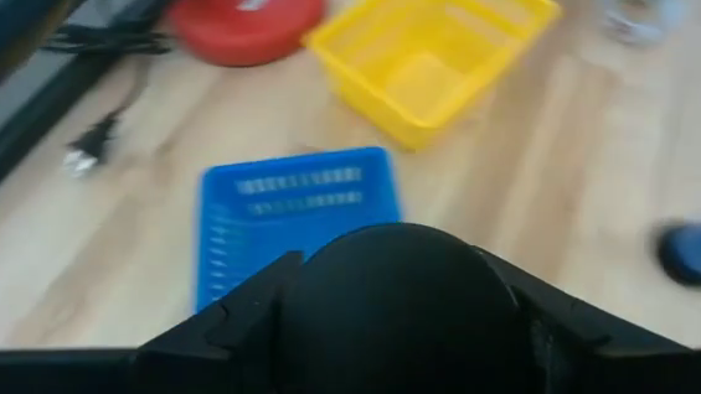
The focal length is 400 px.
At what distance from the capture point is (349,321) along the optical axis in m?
0.07

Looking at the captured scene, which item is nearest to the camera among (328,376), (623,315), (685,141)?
(328,376)

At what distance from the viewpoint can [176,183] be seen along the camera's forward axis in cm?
30.7

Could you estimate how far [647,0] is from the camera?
0.35 meters

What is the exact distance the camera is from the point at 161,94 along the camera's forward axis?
346mm

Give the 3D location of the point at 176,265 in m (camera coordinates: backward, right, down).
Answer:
(-0.278, -0.121, 0.048)

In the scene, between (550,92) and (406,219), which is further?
(550,92)

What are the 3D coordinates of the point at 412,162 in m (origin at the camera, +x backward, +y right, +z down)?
(-0.304, 0.047, -0.026)

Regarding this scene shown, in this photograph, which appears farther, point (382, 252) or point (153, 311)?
point (153, 311)

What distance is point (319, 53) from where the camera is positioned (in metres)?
0.28

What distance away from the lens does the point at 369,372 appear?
6.5 cm

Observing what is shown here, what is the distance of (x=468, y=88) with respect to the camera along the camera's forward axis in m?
0.26

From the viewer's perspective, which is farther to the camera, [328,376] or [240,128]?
[240,128]

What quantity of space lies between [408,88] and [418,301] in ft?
0.94

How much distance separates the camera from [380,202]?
10.01 inches

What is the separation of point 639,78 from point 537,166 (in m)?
0.13

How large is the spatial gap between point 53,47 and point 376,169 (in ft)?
1.02

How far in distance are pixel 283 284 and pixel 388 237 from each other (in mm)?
23

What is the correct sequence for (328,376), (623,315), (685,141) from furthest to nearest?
(685,141), (623,315), (328,376)

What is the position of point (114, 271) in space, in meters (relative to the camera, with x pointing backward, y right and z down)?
(-0.278, -0.165, 0.052)

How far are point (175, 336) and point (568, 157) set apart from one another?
1.017 feet

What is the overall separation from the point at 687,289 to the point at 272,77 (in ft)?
1.12

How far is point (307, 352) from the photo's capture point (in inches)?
2.68
